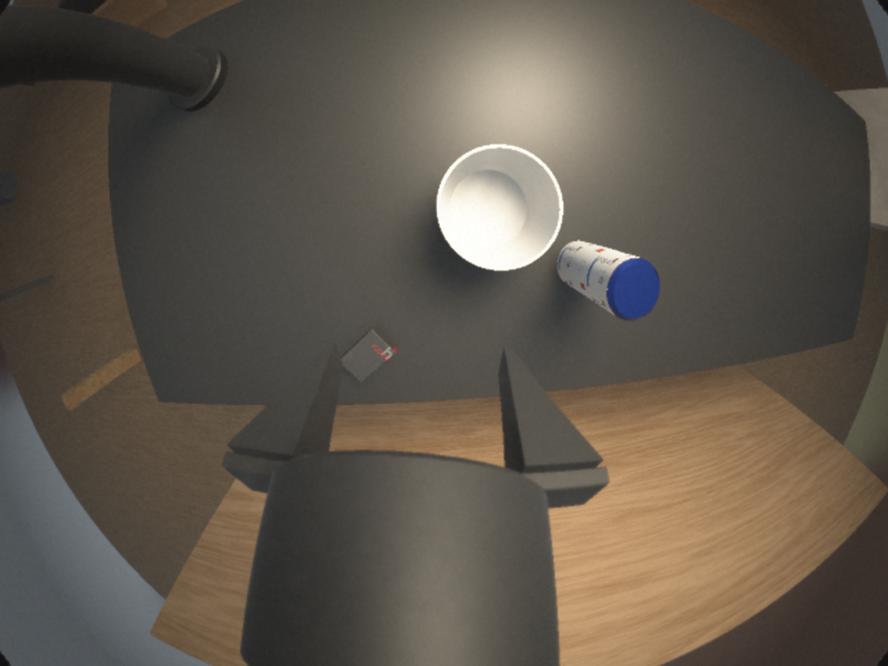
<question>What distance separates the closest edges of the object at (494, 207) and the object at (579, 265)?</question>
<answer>approx. 1.6 inches</answer>
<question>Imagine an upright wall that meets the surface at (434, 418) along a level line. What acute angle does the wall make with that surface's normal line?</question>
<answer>approx. 90 deg</answer>
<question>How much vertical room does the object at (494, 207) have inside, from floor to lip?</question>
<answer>approx. 3.0 inches</answer>
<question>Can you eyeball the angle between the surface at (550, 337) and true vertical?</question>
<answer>approx. 90 deg</answer>
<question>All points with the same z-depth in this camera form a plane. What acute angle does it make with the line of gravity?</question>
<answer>approx. 70 deg</answer>
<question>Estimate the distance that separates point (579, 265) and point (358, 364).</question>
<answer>approx. 10.4 inches</answer>
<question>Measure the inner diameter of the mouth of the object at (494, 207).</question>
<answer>approx. 4.1 inches</answer>
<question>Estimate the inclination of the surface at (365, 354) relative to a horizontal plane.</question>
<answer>approx. 0 deg</answer>
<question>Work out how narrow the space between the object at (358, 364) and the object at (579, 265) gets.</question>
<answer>approx. 8.1 inches</answer>
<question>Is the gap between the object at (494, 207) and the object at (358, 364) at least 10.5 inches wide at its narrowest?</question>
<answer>no</answer>
